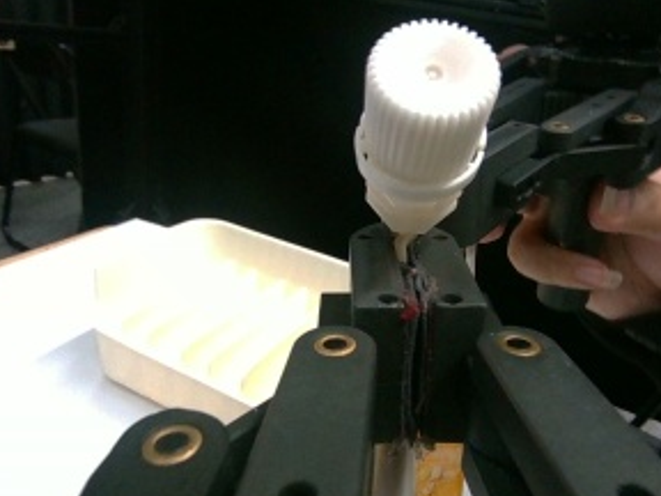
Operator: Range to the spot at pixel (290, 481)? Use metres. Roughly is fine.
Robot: 0.05
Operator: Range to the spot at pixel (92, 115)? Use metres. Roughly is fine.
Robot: 1.37
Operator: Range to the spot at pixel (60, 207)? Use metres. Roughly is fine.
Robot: 2.16
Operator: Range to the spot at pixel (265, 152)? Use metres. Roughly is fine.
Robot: 1.07
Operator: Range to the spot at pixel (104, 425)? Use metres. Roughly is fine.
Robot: 0.34
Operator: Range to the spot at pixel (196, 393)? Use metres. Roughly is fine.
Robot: 0.33
